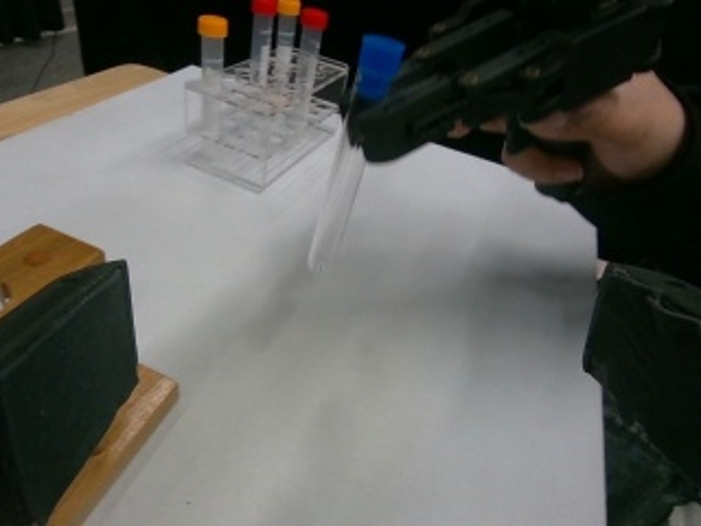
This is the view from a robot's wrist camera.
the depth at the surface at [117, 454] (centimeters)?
The depth is 19.7 cm.
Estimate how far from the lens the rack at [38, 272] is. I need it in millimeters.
173 mm, roughly.
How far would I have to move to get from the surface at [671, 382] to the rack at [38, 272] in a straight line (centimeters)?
Around 19.5 cm, point to point.
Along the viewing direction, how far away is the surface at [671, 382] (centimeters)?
It's about 7.5 cm away.
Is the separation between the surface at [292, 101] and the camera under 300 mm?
Nope.
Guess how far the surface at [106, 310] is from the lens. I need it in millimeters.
About 73 mm.
